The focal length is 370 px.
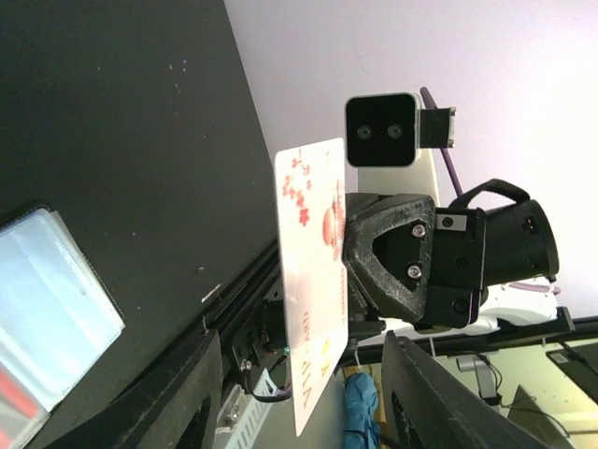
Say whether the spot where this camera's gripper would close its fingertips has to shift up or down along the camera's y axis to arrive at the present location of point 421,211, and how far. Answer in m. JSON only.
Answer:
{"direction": "up", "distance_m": 0.041}

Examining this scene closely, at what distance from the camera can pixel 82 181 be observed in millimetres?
263

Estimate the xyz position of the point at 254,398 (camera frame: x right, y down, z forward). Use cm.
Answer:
(-5.3, 20.0, 42.6)

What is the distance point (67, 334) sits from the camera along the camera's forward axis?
0.218 meters

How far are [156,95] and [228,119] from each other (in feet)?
0.548

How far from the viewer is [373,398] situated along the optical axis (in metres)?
0.809

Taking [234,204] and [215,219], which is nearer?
[215,219]

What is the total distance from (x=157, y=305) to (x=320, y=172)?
0.822 feet

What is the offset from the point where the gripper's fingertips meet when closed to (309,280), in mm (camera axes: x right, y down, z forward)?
(2, -17, 16)

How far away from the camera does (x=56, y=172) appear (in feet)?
0.804

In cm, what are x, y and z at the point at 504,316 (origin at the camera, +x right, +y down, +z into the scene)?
(25.4, 11.1, 45.4)

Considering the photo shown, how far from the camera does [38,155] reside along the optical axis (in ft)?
0.771

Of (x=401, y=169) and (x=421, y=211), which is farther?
(x=401, y=169)

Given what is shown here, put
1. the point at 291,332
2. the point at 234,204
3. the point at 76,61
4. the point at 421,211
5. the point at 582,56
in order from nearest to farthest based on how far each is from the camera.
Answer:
1. the point at 291,332
2. the point at 421,211
3. the point at 76,61
4. the point at 234,204
5. the point at 582,56

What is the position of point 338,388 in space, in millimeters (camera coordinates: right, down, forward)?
(82, 345, 783)

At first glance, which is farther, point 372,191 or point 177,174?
point 177,174

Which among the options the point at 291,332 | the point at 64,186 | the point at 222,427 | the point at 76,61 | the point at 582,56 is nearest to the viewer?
the point at 291,332

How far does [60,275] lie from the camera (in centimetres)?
22.1

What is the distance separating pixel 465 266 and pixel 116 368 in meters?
0.240

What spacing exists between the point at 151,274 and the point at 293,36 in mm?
556

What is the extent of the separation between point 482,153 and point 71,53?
63.8 centimetres

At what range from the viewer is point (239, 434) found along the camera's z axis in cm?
38.0

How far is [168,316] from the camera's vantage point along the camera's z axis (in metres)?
0.323

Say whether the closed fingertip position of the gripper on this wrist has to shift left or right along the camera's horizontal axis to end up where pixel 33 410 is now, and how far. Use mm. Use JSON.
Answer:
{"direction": "left", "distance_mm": 142}

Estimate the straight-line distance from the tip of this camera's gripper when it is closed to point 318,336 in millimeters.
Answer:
26

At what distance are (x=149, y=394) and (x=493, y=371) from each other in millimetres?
847

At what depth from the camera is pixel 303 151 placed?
0.325ft
